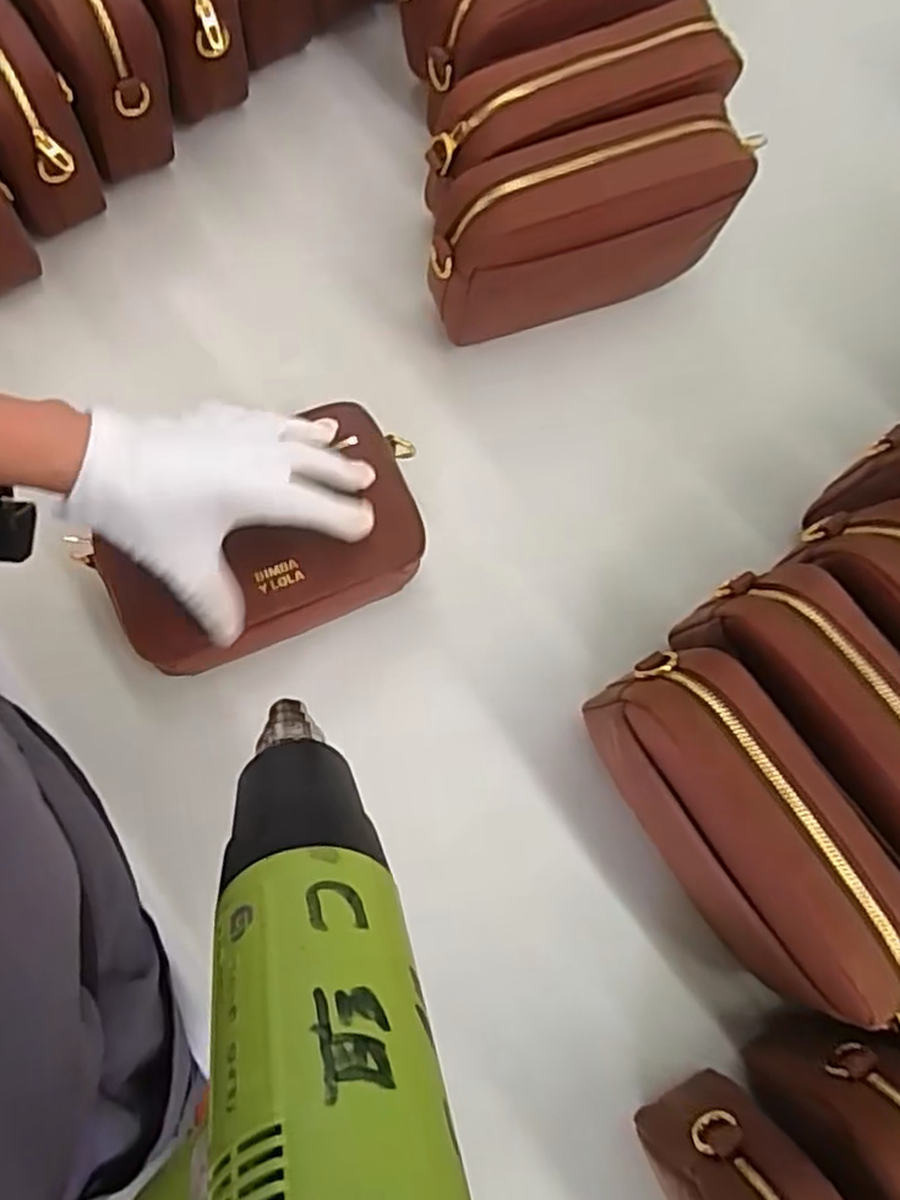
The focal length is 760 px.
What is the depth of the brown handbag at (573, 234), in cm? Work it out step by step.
Edges: (427, 269), (758, 169)
Real size ≈ 22.9 cm
Size in pixels = √((758 − 427)² + (269 − 169)²) = 346 px
Depth = focal length × real size / size in pixels = 760 × 22.9 / 346 = 50.3 cm
